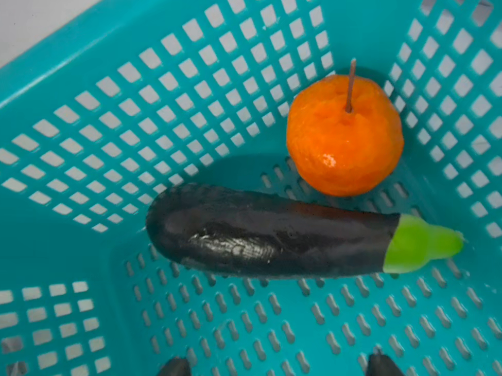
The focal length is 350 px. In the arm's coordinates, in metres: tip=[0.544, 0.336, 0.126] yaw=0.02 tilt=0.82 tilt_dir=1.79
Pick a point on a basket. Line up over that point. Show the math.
Basket: at (0, 92)
Where the gripper would land: (309, 340)
Error right in the picture ~ -0.101 m
Error up in the picture ~ 0.089 m
Picture right, in the arm's axes = (cos(yaw), sin(yaw)) = (cos(0.02), sin(0.02)) = (1.000, 0.020)
Picture up, in the arm's axes = (-sin(yaw), cos(yaw)) = (-0.020, 1.000)
Move = error right * picture right + error up * picture up = -0.101 * (1.000, 0.020) + 0.089 * (-0.020, 1.000) = (-0.103, 0.087) m
Target = tip + move = (0.544, 0.336) + (-0.103, 0.087) = (0.441, 0.423) m
Distance to move = sqrt((-0.103)**2 + 0.087**2) = 0.135 m
Lined up to begin with (within 0.02 m)? 0.135 >= 0.02, so no
